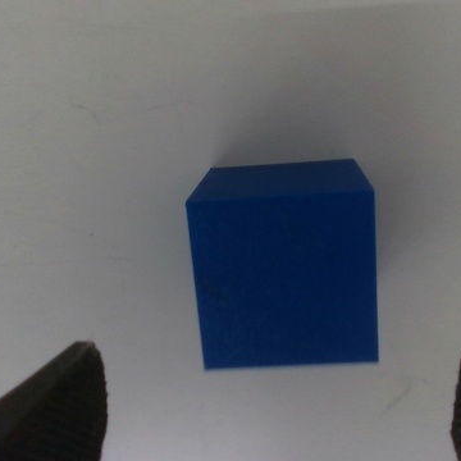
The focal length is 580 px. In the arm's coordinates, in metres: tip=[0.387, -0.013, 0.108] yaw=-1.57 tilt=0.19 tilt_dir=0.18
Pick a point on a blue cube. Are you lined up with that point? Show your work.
Blue cube: at (279, 217)
Spot straight below the gripper: (275, 332)
Error right in the image ≈ 0.001 m
Error up in the image ≈ 0.032 m
Image right, in the arm's axes = (cos(yaw), sin(yaw)) = (cos(-1.57), sin(-1.57)) = (0.001, -1.000)
Image up, in the arm's axes = (-sin(yaw), cos(yaw)) = (1.000, 0.001)
Move = error right × image right + error up × image up = 0.001 × (0.001, -1.000) + 0.032 × (1.000, 0.001) = (0.032, -0.001) m
New position = tip + move = (0.387, -0.013) + (0.032, -0.001) = (0.419, -0.014) m
Length of the move = √(0.032² + (-0.001)²) = 0.032 m
Lined up (within 0.02 m)? 0.032 ≥ 0.02, so no
